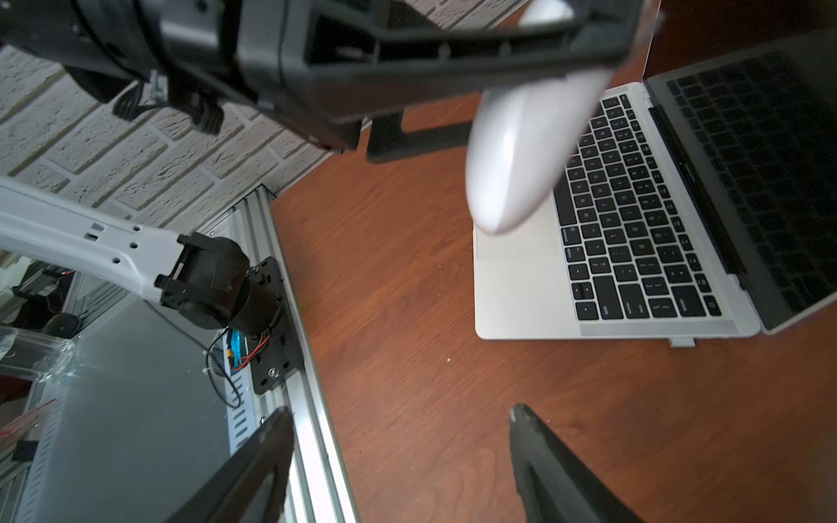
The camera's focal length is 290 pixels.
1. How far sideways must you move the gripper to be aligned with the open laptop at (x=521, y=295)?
Right: 4.7 inches.
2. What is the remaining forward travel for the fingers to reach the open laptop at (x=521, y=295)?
7.8 inches.
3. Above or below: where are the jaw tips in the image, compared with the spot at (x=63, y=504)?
Above.
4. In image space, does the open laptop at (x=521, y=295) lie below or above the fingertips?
Above.
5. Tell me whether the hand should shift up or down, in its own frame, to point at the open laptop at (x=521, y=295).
Down.
